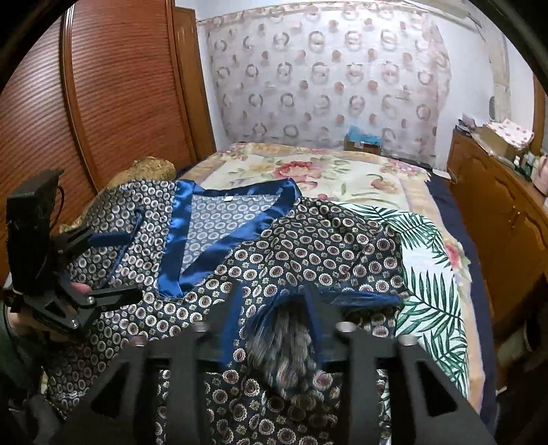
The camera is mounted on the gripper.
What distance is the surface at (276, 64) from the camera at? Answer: 148.9 cm
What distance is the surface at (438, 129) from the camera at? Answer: 128.3 cm
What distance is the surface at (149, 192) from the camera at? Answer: 37.2 cm
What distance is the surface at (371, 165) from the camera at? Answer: 108.9 cm
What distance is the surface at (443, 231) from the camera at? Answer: 65.5 cm
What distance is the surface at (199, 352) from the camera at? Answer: 7.0 cm
